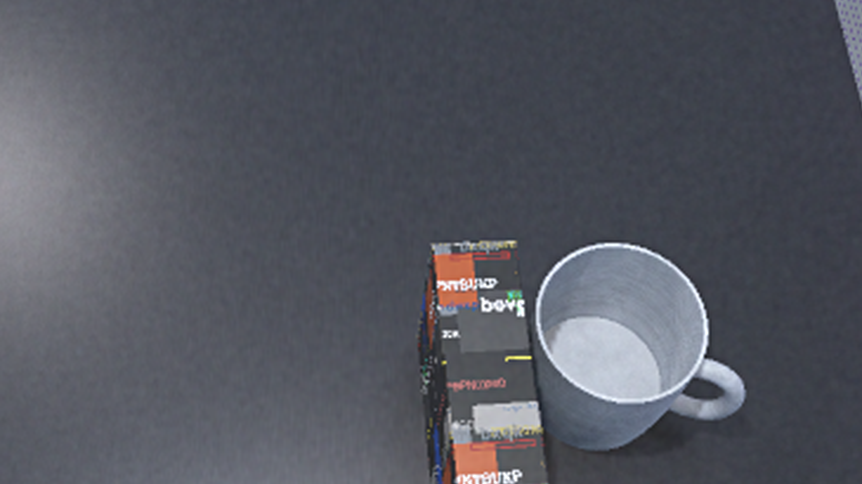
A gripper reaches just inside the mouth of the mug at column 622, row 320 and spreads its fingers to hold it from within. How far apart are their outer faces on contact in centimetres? 8 centimeters
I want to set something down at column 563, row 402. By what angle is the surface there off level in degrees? 88°
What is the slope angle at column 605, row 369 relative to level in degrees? 0°
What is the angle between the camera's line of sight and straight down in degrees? 29°
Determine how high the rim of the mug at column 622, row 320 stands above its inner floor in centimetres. 7 centimeters
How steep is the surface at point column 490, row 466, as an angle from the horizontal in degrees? 0°
